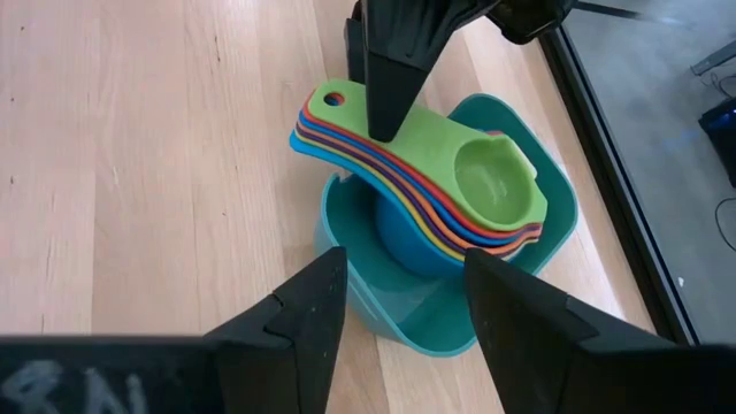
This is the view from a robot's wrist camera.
(1) Need the left-right offset of the stacked handles at (345, 120) wrt the fingertips. In cm, please. Use signs: + is right.
Solution: -2.1
(2) Quick one: depth of the teal basket at (552, 242)? In cm, please.
Solution: 21.7
(3) Looking down from my wrist, is the teal basket at (552, 242) off to my left?
Solution: No.
(4) To aim straight at the stacked handles at (345, 120), how far up or down in the end effector's frame should the gripper travel? In cm, please. Positive means up.
Solution: +3.0
(5) Question for the scene: gripper goes 10 cm ahead in its facing direction — is the measuring cups at (460, 196) still beyond it?
Solution: No.
(6) What is the forward (approach-axis) distance from the jaw tips to the stacked handles at (345, 120)? In cm, please.
Solution: 8.8
